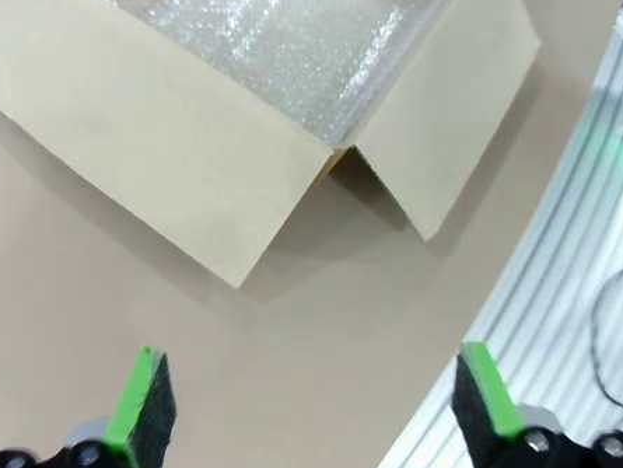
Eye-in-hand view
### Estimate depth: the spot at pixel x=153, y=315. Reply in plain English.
From the viewpoint of this photo, the spot at pixel x=153, y=315 is 392 mm away.

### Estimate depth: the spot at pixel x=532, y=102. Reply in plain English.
From the viewpoint of this photo, the spot at pixel x=532, y=102 is 478 mm away.

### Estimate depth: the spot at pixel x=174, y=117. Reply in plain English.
From the viewpoint of this photo, the spot at pixel x=174, y=117 is 339 mm away.

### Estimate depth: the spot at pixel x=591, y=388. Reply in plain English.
From the viewpoint of this photo, the spot at pixel x=591, y=388 is 601 mm away.

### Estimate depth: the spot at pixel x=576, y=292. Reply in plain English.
From the viewpoint of this photo, the spot at pixel x=576, y=292 is 617 mm away.

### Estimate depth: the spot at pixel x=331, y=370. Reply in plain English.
From the viewpoint of this photo, the spot at pixel x=331, y=370 is 409 mm away.

